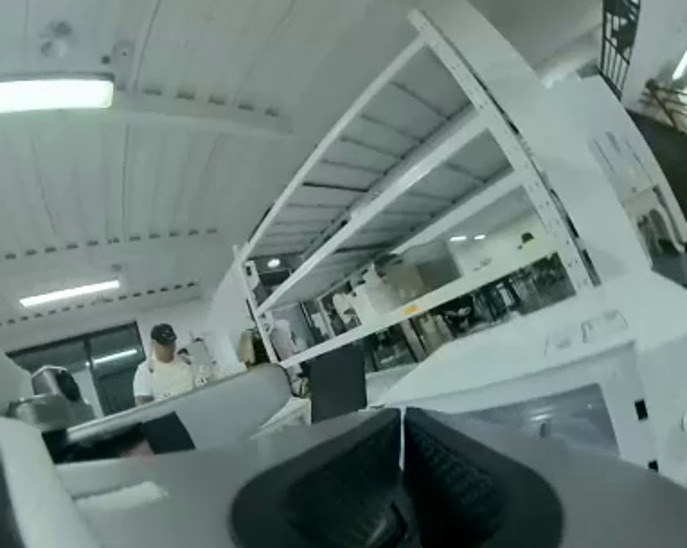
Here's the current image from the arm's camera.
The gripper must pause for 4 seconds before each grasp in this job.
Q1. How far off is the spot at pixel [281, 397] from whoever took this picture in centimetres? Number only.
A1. 13.4

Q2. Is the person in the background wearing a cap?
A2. Yes, a dark one.

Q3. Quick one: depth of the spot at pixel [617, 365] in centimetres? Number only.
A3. 15.5

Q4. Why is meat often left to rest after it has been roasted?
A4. Resting allows the juices to redistribute, so that the meat stays moist when it is carved.

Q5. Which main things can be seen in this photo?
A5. The photo shows a dark gripper, a large shelving rack, ceiling lights and a person.

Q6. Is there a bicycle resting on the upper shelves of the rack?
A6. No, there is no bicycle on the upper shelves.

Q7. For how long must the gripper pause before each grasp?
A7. 4 seconds

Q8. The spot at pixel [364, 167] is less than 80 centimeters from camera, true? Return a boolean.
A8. false

